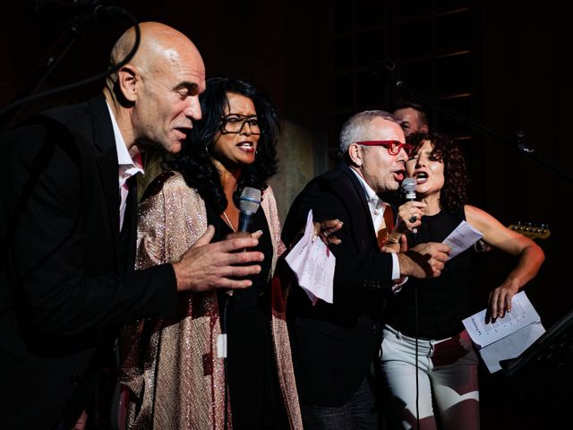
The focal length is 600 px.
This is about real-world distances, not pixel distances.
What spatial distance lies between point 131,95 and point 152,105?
0.08 metres

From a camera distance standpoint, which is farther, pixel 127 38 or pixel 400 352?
pixel 400 352

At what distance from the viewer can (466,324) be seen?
3.22 metres

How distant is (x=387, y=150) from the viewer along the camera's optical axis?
3350 mm

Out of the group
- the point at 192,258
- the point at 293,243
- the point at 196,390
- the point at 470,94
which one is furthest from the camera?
the point at 470,94

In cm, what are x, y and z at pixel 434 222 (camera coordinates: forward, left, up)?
(362, -89, -5)

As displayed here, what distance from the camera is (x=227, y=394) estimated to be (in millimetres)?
2447

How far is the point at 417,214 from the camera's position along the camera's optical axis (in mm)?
3004

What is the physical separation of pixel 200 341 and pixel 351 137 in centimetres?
159

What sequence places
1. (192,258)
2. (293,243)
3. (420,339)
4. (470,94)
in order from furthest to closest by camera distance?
1. (470,94)
2. (420,339)
3. (293,243)
4. (192,258)

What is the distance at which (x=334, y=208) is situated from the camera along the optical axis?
2.96 meters

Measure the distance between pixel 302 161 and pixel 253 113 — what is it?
3.44m

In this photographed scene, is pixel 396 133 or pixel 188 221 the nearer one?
pixel 188 221

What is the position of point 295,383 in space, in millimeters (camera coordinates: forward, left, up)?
(2650, -37, -740)

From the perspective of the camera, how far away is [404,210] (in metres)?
3.01

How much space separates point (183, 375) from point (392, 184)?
161 centimetres

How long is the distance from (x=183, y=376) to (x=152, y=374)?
13cm

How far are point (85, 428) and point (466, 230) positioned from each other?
1986 mm

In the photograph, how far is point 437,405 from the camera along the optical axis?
10.7 ft

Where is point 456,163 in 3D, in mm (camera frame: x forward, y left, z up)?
(3760, -1056, 320)

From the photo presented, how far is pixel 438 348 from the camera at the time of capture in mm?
3283

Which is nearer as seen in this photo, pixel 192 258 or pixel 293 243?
pixel 192 258

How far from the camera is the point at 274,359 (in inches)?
105
